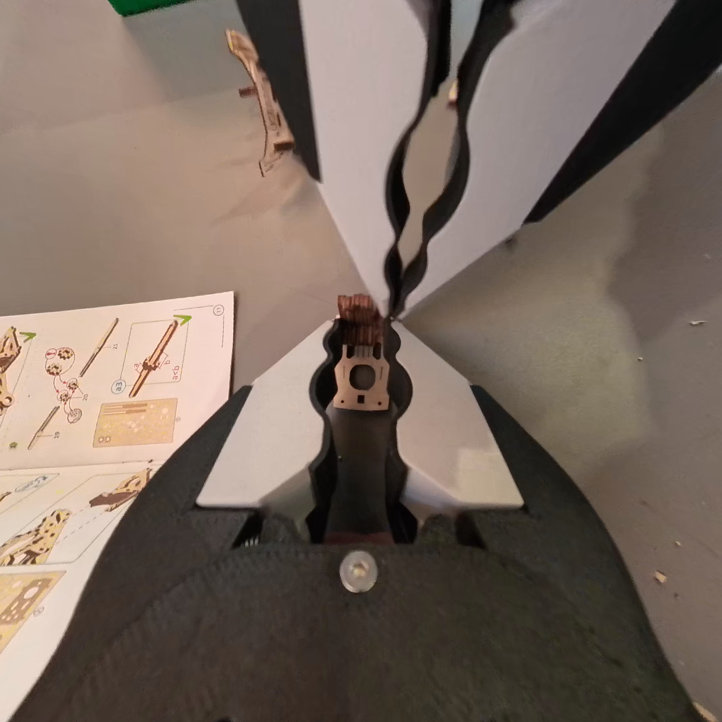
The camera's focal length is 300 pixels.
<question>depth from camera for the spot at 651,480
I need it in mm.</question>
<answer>128 mm.</answer>
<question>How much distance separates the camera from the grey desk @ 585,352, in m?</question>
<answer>0.144 m.</answer>
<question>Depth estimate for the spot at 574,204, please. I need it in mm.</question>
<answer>163 mm.</answer>
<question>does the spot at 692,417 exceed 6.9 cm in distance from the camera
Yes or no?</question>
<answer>Yes.</answer>
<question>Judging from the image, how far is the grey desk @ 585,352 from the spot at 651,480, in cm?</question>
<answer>5.9 cm.</answer>
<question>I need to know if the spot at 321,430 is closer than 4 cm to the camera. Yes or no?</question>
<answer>No.</answer>
